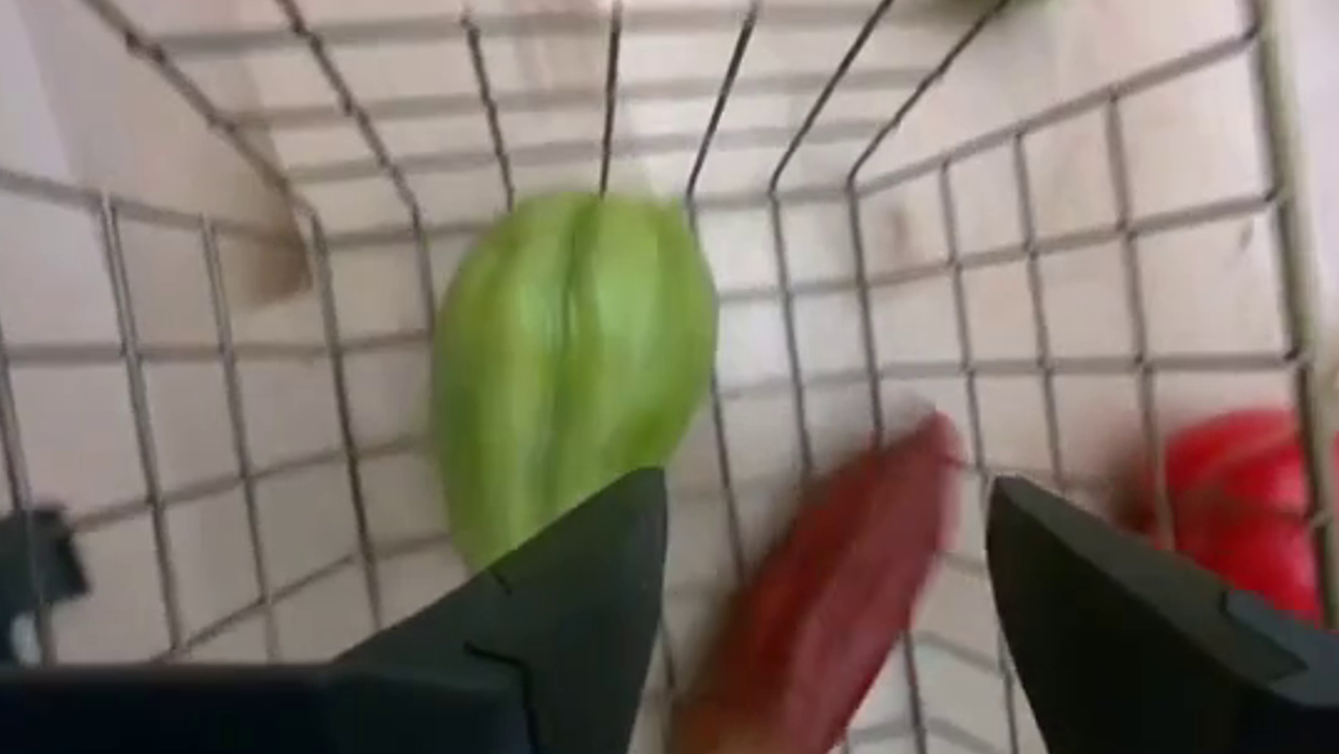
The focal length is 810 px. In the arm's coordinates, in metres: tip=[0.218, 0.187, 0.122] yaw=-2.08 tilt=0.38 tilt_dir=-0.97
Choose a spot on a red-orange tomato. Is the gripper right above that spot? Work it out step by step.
Red-orange tomato: pixel (1235, 459)
Going straight down, the gripper lands at: (720, 417)
Offset right in the picture: about 0.148 m
Offset up in the picture: about -0.010 m
Picture right, in the arm's axes = (cos(yaw), sin(yaw)) = (cos(-2.08), sin(-2.08)) = (-0.487, -0.873)
Picture up, in the arm's axes = (-sin(yaw), cos(yaw)) = (0.873, -0.487)
Move = offset right * picture right + offset up * picture up = 0.148 * (-0.487, -0.873) + (-0.010) * (0.873, -0.487) = (-0.081, -0.124) m
Target = tip + move = (0.218, 0.187) + (-0.081, -0.124) = (0.137, 0.063) m
Length of the move = sqrt((-0.081)^2 + (-0.124)^2) = 0.148 m
Lined up (within 0.02 m)? 0.148 >= 0.02, so no
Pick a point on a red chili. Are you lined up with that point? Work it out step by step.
Red chili: pixel (820, 620)
Going straight down, the gripper lands at: (720, 417)
Offset right in the picture: about 0.020 m
Offset up in the picture: about -0.048 m
Picture right, in the arm's axes = (cos(yaw), sin(yaw)) = (cos(-2.08), sin(-2.08)) = (-0.487, -0.873)
Picture up, in the arm's axes = (-sin(yaw), cos(yaw)) = (0.873, -0.487)
Move = offset right * picture right + offset up * picture up = 0.020 * (-0.487, -0.873) + (-0.048) * (0.873, -0.487) = (-0.052, 0.006) m
Target = tip + move = (0.218, 0.187) + (-0.052, 0.006) = (0.166, 0.193) m
Length of the move = sqrt((-0.052)^2 + 0.006^2) = 0.052 m
Lined up (within 0.02 m)? 0.052 >= 0.02, so no
